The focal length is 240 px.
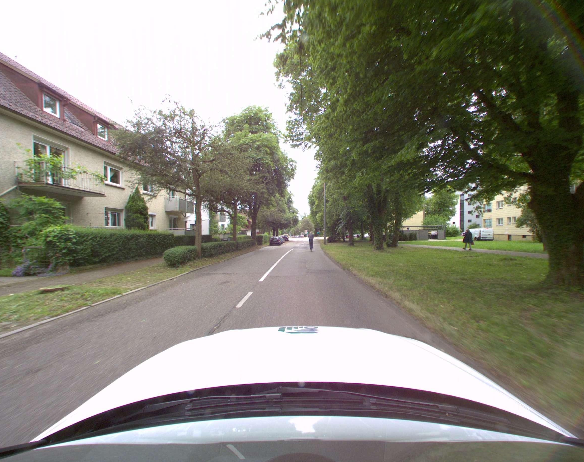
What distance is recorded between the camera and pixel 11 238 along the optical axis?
10212 mm

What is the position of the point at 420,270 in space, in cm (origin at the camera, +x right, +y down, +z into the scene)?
(503, 153, 937)

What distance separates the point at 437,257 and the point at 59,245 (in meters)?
18.3

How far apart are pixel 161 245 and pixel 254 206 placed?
15450 millimetres

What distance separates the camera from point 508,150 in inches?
174

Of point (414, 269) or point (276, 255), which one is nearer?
point (414, 269)

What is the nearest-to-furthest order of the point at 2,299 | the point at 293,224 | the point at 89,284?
the point at 2,299 < the point at 89,284 < the point at 293,224

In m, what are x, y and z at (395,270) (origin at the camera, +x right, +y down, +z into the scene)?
(4.12, 1.54, 9.61)

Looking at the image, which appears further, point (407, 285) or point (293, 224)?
point (293, 224)

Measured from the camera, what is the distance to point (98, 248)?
443 inches

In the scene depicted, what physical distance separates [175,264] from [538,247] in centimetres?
2551

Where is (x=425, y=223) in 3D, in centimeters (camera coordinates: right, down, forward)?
(3074, -166, 5557)

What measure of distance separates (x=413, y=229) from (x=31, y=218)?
5837 cm

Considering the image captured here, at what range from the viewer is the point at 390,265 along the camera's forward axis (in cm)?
1087

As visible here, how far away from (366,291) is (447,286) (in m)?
2.12

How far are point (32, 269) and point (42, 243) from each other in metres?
1.11

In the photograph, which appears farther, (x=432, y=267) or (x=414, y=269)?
(x=432, y=267)

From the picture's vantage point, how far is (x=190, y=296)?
248 inches

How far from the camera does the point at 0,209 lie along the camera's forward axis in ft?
32.8

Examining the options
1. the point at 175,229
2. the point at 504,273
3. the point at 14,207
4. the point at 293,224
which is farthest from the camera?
the point at 293,224

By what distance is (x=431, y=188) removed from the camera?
232 inches

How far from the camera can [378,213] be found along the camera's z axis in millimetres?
19418

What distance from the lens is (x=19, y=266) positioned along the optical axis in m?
9.73
